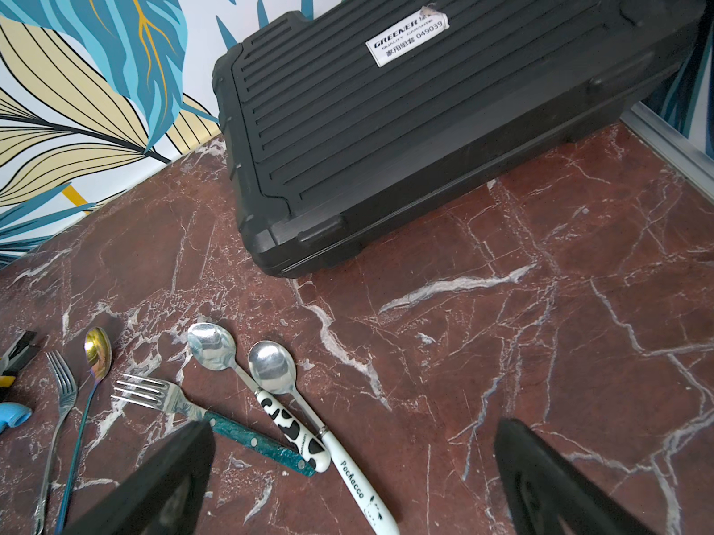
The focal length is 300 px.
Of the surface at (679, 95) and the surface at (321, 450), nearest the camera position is the surface at (321, 450).
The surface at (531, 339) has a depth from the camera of 8.9 in.
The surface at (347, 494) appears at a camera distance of 9.0 in.
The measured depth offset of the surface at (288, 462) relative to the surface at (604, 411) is 1.6 in.
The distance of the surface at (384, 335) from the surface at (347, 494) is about 4.5 in.
